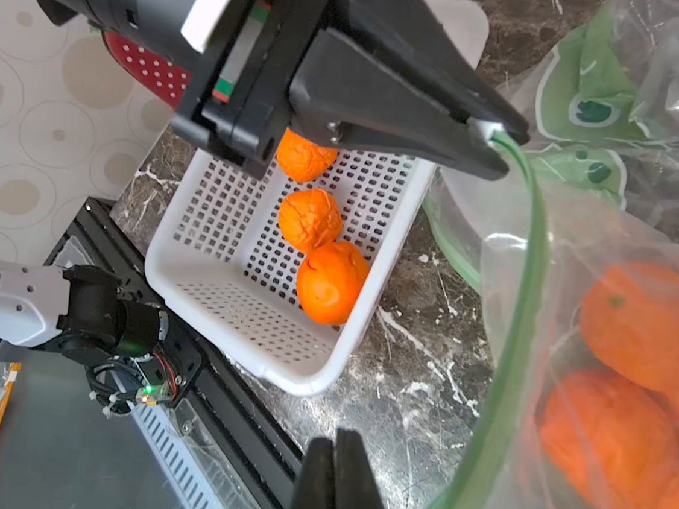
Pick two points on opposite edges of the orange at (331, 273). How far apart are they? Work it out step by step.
Actual size ~ 7.4 cm
Endpoints: (312, 318), (346, 242)
Apparent size = sqrt((346 - 312)**2 + (318 - 242)**2) = 83 px
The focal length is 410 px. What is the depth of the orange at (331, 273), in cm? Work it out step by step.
Depth = focal length * actual size / apparent size = 410 * 7.4 / 83 = 36.6 cm
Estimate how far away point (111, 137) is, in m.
0.694
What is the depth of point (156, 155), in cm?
66.9
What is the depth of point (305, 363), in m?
0.345
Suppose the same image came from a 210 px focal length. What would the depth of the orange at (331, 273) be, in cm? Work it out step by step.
Depth = focal length * actual size / apparent size = 210 * 7.4 / 83 = 18.7 cm
